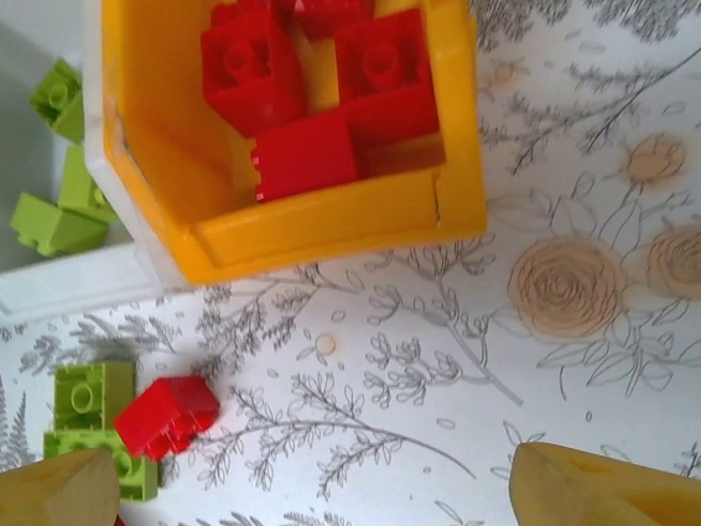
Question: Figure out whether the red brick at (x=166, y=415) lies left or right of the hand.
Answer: Left.

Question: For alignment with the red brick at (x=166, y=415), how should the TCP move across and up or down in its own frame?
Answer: 5.9 centimeters left, 6.1 centimeters down.

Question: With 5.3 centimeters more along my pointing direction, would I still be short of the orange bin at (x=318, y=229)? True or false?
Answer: True.

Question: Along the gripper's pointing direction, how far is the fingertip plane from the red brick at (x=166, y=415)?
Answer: 8.8 centimeters.

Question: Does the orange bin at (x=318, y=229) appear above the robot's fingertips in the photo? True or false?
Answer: True.

